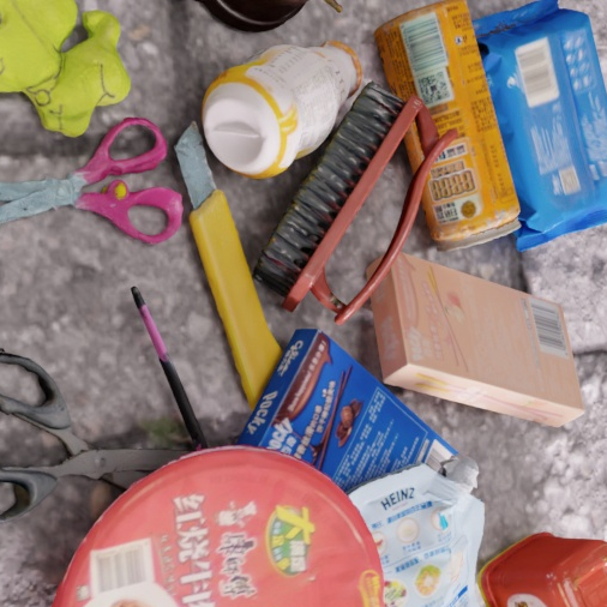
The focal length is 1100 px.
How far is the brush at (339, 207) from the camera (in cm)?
64.7
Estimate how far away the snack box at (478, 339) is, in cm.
71.1
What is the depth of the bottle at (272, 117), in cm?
63.1
